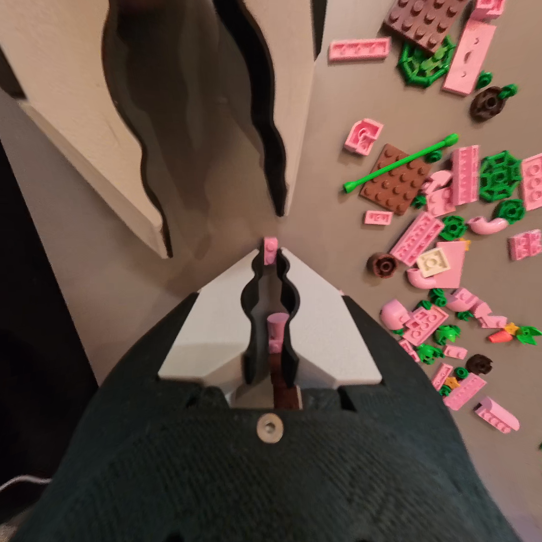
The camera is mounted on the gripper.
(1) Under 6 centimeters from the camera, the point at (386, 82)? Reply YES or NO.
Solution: NO
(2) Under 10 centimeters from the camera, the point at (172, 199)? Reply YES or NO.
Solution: NO
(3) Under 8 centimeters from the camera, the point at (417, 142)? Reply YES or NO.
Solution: NO
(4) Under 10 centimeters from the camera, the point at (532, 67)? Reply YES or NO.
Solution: NO
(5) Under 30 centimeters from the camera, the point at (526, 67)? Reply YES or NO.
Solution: YES
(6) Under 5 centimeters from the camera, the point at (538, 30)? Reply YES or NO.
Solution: NO
